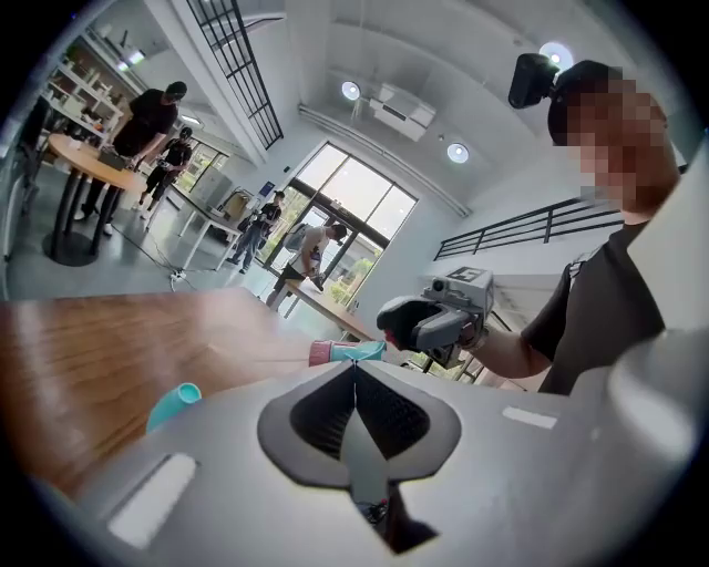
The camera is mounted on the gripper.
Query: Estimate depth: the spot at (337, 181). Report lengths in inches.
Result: around 176.4 in
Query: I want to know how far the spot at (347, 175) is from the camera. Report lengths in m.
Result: around 4.481 m
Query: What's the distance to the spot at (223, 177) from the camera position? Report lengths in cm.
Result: around 349.1 cm
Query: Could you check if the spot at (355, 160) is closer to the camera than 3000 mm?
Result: no
